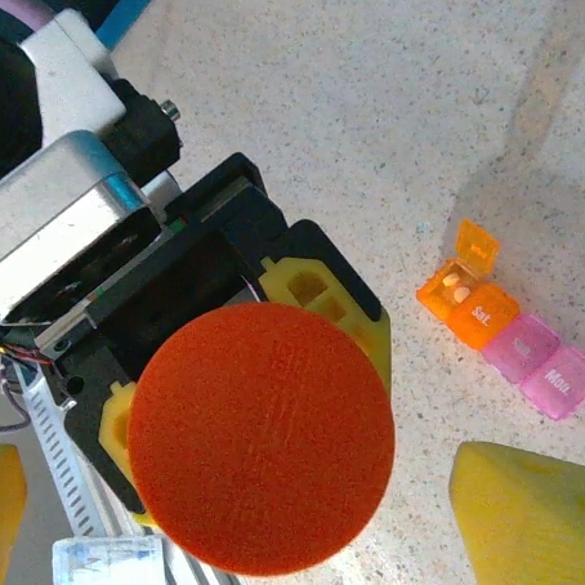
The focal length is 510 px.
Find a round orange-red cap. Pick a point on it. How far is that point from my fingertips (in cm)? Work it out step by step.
Where the fingertips would meet: pixel (236, 468), depth ≈ 9.3 cm
Round orange-red cap: pixel (262, 440), depth ≈ 8.9 cm
Forward = object depth - fingertip depth = 8.9 - 9.3 = -0.4 cm
Right of the fingertips ≈ 0.5 cm
Down from the fingertips ≈ -0.6 cm
Straight-line distance = √(forward² + right² + down²) = √((-0.4)² + 0.5² + (-0.6)²) = 0.9 cm
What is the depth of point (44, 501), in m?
0.536
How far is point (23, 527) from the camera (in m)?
0.544
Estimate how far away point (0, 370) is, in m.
0.614
